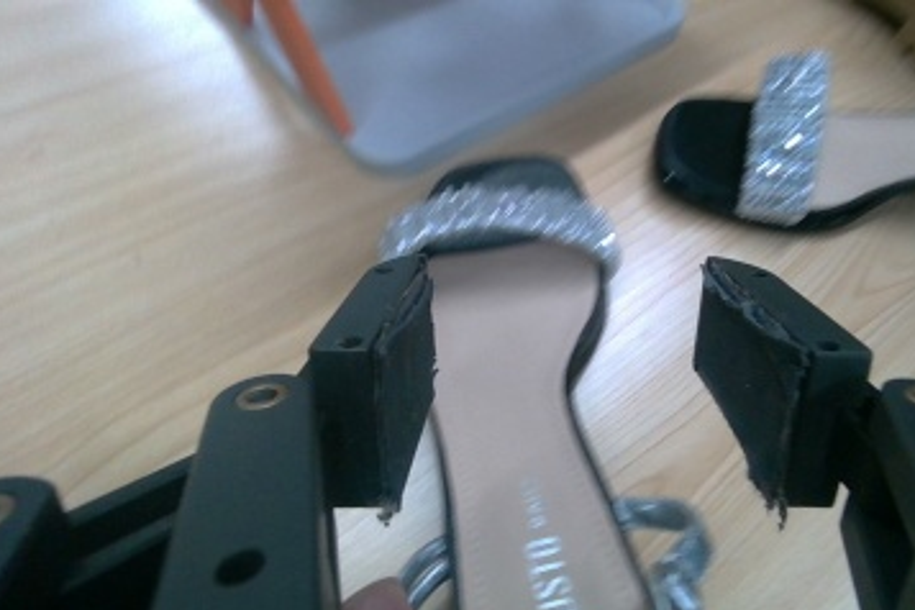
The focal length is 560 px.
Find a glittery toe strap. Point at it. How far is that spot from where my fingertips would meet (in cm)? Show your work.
Where the fingertips would meet: pixel (579, 317), depth: about 11.2 cm
Glittery toe strap: pixel (788, 108), depth: about 26.5 cm
Forward = object depth - fingertip depth = 26.5 - 11.2 = 15.3 cm
Right of the fingertips: about 11.4 cm
Down from the fingertips: about -9.7 cm
Distance = sqrt(forward^2 + right^2 + down^2) = sqrt(15.3^2 + 11.4^2 + (-9.7)^2) = 21.4 cm
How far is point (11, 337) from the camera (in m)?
0.22
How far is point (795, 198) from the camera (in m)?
0.26
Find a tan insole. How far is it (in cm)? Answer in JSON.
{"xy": [539, 544], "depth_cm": 15.4}
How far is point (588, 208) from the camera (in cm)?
24.0
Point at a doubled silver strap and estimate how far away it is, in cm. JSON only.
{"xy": [642, 513], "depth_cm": 16.5}
